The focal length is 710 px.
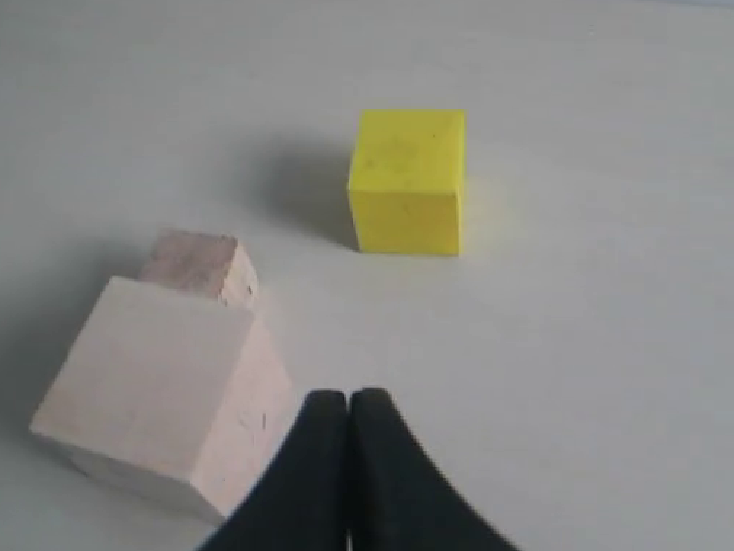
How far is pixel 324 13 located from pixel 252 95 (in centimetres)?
10.0

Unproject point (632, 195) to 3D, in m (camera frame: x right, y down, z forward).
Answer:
(0.160, -0.049, 0.440)

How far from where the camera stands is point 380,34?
0.544 meters

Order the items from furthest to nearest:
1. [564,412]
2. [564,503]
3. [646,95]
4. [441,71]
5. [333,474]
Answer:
[441,71], [646,95], [564,412], [564,503], [333,474]

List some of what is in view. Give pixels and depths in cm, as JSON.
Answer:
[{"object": "brownish grained cube", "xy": [199, 268], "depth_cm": 38.6}, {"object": "bright yellow cube", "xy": [410, 181], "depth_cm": 38.6}, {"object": "large pale wood cube", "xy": [156, 385], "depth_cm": 31.7}]

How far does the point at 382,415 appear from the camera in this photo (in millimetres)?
105

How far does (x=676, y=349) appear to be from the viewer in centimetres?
38.5

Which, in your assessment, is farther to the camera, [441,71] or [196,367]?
[441,71]

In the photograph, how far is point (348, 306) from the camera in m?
0.422

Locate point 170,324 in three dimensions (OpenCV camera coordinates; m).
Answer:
(-0.091, 0.023, 0.332)

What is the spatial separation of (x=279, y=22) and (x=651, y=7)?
0.916 ft

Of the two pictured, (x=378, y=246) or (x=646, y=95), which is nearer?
(x=378, y=246)

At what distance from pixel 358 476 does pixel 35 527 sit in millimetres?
344

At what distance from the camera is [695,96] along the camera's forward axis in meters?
0.475

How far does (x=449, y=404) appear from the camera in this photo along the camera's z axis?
1.257 feet

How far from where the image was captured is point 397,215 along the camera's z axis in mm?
403

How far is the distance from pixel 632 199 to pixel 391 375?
0.598 feet

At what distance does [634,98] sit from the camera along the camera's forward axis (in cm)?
48.0
